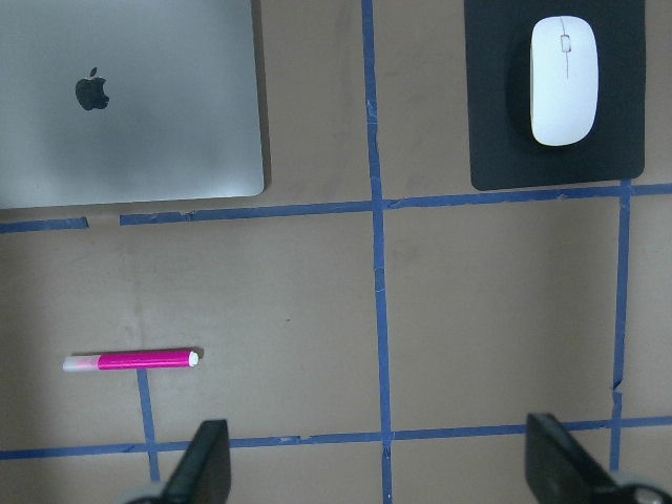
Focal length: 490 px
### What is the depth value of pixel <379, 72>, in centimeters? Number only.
45.0

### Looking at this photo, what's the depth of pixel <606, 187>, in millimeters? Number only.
466

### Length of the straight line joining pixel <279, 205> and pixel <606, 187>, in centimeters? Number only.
31.3

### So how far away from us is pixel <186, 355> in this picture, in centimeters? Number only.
48.6

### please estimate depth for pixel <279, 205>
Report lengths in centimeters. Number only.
47.1

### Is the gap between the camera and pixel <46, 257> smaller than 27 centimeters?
No

